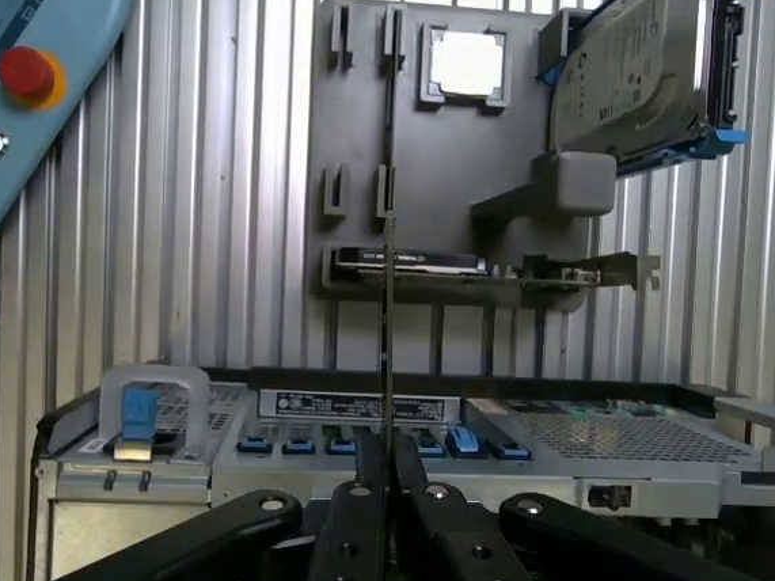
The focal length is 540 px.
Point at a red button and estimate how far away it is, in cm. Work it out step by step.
Pixel: (26, 73)
Opposite edges: (9, 90), (43, 57)
Apparent size = sqrt((43 - 9)^2 + (90 - 57)^2) = 47 px
True size ≈ 2.9 cm
Distance = focal length * true size / apparent size = 540 * 2.9 / 47 = 33.3 cm
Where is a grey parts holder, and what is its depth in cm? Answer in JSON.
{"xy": [430, 101], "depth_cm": 37.5}
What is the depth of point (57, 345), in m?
0.379
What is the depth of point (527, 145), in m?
0.392
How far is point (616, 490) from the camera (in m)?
0.235
